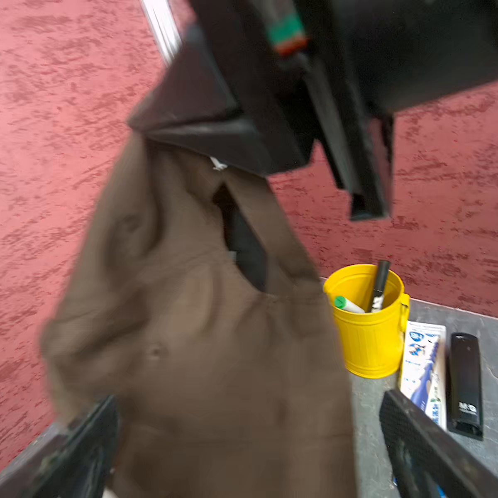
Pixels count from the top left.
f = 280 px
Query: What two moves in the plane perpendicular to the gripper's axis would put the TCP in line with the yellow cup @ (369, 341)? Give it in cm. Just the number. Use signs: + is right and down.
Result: 15.2, 17.2
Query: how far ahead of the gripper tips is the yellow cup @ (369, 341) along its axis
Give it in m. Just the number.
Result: 0.203
